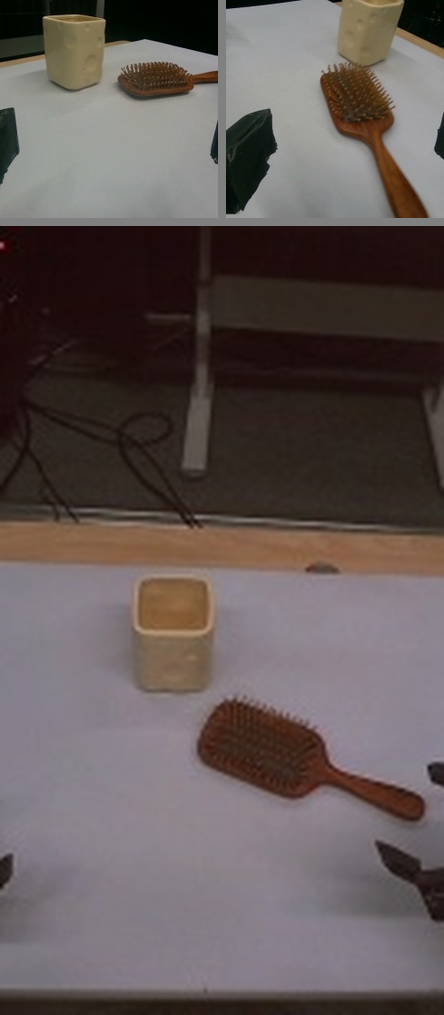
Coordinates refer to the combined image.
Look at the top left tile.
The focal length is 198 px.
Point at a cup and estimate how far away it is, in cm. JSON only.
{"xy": [74, 50], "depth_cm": 29.8}
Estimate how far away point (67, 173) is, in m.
0.190
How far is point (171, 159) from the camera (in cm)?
21.3
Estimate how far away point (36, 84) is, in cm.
35.9
